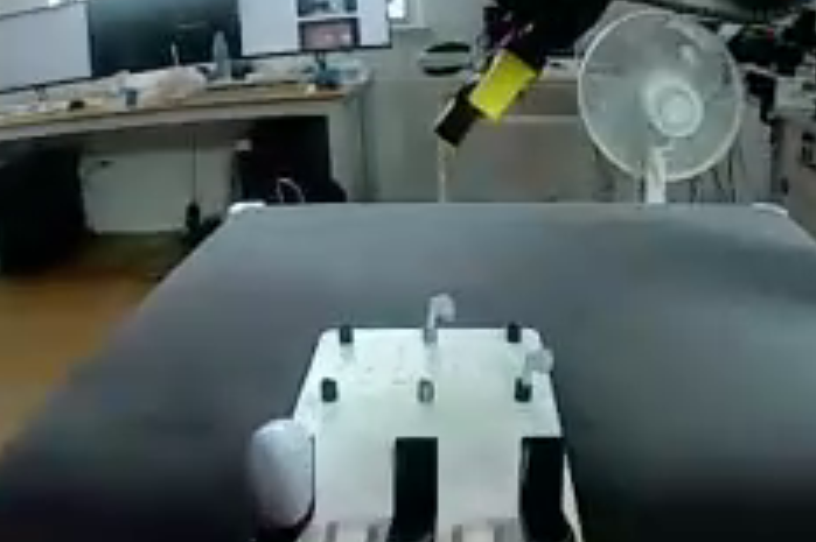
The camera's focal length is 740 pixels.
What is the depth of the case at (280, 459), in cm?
32.9
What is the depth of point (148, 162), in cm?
315.2
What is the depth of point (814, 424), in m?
0.370
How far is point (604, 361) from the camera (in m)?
0.475
